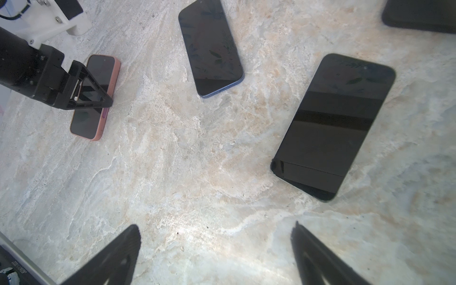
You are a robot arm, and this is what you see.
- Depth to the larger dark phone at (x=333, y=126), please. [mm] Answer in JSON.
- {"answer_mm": 172}
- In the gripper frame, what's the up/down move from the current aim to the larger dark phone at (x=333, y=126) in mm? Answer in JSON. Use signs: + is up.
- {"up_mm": 25}
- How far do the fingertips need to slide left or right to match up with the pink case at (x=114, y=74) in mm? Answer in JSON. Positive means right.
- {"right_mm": -181}
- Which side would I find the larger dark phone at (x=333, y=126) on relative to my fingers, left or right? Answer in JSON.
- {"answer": "right"}
